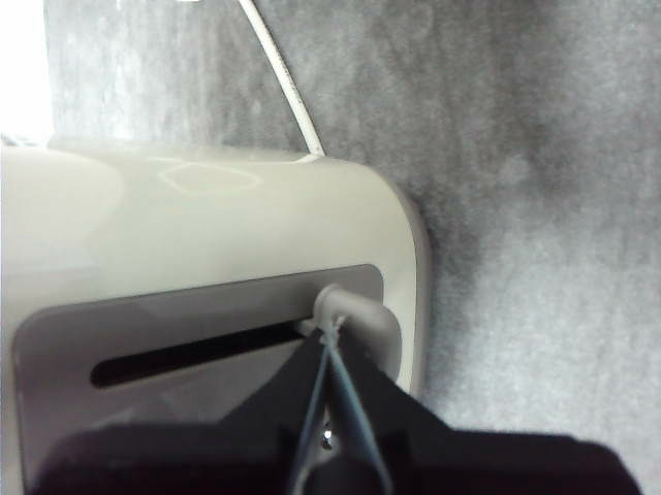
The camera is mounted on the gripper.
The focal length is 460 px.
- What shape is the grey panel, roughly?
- Rectangular
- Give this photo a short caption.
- Gripper at a cream appliance's lever
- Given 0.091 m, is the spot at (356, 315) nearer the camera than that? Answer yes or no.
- no
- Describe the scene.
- A cream-coloured appliance that looks like a toaster sits on a mottled grey surface, with a pale cord running behind it. Its grey panel has a dark slot and a rounded grey lever at one end. The dark jaws of a gripper reach in from the bottom, with their tips near the lever.
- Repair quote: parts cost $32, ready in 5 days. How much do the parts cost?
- $32
